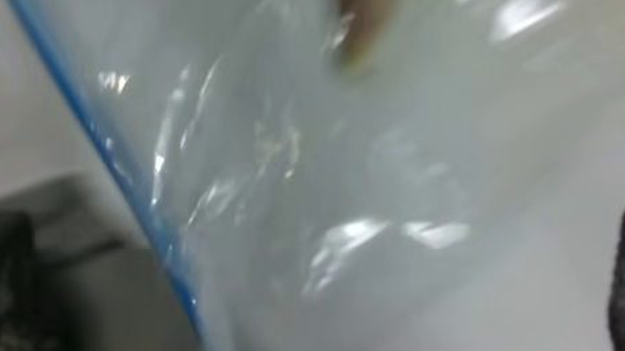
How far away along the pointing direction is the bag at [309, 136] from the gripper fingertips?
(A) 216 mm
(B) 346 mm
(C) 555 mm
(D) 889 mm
A
